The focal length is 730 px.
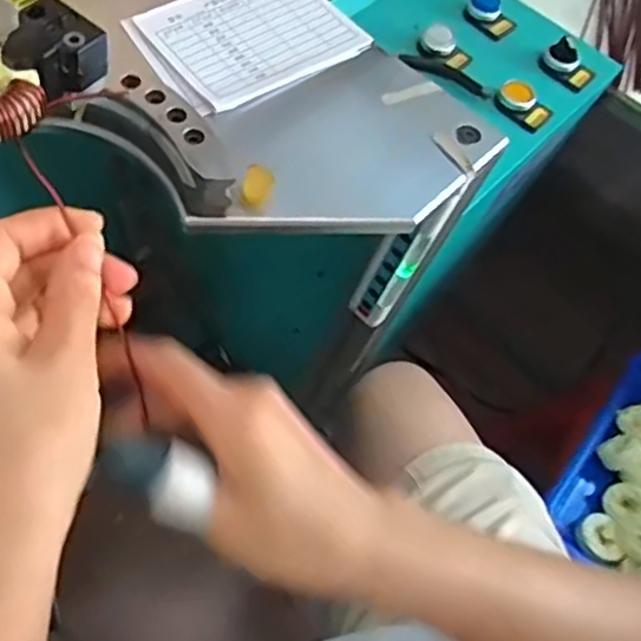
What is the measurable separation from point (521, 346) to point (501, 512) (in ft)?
2.088

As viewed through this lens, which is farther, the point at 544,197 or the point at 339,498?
the point at 544,197

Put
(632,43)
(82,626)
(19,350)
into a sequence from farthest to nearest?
(82,626) > (632,43) > (19,350)

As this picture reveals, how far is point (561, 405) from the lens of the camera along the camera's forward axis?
1200 millimetres

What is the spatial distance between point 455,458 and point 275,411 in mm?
358

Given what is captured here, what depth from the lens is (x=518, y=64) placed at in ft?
2.112

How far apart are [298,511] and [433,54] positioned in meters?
0.443

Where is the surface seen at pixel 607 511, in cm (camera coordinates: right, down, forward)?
(25.0, 16.6, 73.6)

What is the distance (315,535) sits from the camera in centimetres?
31.9

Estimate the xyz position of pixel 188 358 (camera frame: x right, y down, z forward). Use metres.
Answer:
(-0.057, 0.016, 0.311)

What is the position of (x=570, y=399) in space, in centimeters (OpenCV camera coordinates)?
(36.4, 11.1, 119.3)

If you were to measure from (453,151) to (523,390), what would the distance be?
0.830m

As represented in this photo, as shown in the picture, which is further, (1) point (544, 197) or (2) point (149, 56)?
(1) point (544, 197)

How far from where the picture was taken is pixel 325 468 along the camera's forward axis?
32.5 cm

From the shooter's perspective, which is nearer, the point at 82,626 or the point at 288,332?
the point at 288,332

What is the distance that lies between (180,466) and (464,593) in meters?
0.137

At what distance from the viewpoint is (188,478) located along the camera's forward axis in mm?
297

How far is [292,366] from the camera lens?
90.3cm

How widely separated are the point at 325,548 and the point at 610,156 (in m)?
1.179

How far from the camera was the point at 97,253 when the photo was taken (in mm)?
273

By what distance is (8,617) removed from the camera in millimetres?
212

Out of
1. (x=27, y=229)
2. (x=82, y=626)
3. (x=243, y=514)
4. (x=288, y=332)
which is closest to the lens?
(x=27, y=229)

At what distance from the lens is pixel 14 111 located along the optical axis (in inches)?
10.18
